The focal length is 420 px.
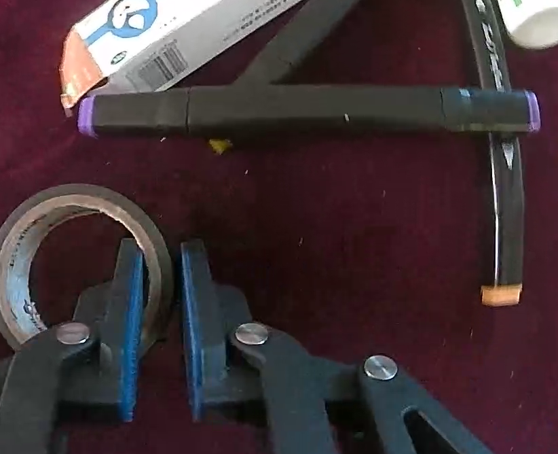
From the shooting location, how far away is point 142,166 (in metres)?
0.155

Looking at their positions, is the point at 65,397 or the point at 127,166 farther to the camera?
the point at 127,166

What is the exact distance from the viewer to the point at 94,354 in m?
0.076

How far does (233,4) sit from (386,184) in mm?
87

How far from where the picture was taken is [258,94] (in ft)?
0.414

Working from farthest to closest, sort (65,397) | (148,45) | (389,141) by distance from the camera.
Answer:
(389,141) > (148,45) > (65,397)

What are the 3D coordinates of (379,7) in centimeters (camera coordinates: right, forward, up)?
(4.7, 15.4, 8.7)

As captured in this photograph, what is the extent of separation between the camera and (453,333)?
147 millimetres

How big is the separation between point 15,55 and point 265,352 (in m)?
0.183

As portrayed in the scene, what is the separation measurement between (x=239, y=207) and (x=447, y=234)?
80 millimetres

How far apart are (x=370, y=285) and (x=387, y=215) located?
0.025 m

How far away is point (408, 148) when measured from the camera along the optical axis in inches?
5.95

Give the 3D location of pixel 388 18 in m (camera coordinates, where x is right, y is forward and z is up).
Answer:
(0.050, 0.154, 0.082)

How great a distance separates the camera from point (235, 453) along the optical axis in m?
0.147

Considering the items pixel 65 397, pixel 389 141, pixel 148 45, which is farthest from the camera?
pixel 389 141

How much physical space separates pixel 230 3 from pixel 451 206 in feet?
0.366

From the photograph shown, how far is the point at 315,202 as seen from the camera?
5.97 inches

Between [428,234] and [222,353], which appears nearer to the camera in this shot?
[222,353]

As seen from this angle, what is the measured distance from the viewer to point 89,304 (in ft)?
0.315

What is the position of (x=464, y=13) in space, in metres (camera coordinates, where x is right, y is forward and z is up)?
(0.086, 0.151, 0.084)

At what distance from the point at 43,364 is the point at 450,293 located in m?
0.134

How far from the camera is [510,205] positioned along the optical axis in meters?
0.141
